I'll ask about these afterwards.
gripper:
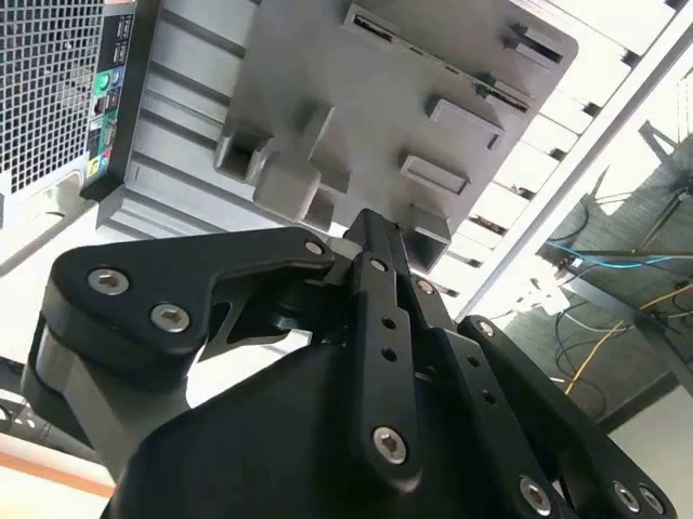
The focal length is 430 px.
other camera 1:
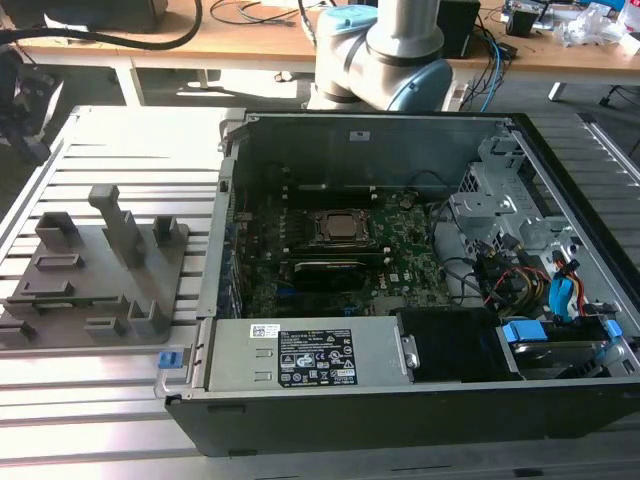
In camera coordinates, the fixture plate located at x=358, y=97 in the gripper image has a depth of 327 millimeters.
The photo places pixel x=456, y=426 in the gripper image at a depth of 84 millimeters.
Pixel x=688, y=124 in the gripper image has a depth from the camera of 1100 millimeters.
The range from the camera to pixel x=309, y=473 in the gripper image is 64 millimeters.
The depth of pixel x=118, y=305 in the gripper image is 71 millimeters.
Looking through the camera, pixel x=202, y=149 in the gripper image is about 363 millimeters away.
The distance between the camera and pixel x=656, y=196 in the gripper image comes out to 1205 millimeters.
